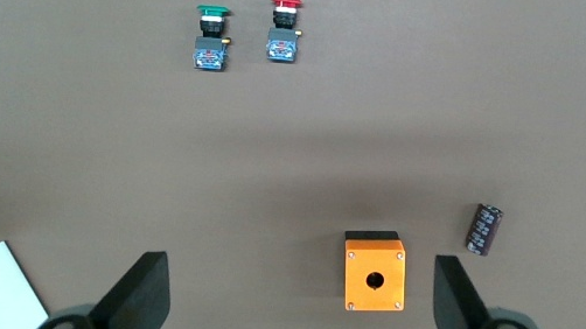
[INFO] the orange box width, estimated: 7cm
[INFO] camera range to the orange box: 55cm
